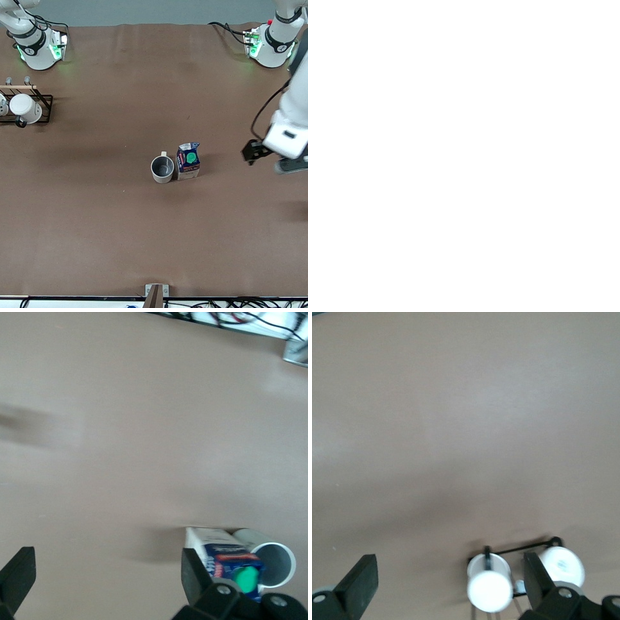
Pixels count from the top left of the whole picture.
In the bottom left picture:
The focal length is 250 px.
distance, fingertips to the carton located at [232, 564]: 26 centimetres
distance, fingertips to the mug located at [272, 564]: 41 centimetres
